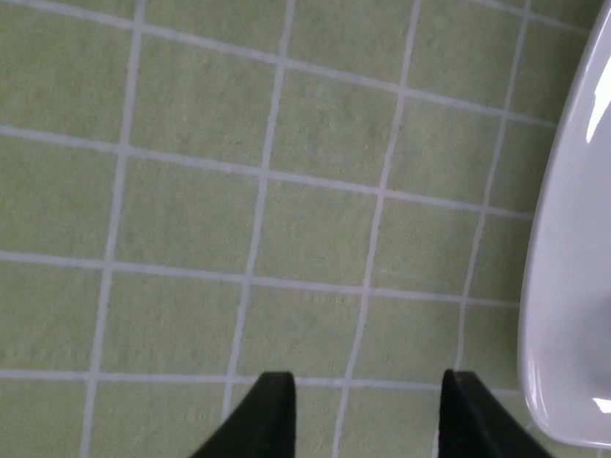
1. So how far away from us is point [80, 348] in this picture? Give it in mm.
233 mm
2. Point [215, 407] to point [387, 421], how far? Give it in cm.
7.5 cm
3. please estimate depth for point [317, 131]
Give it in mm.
246 mm
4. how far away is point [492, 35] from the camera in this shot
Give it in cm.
26.2 cm
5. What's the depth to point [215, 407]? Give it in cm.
25.2 cm
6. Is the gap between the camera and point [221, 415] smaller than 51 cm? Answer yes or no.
yes
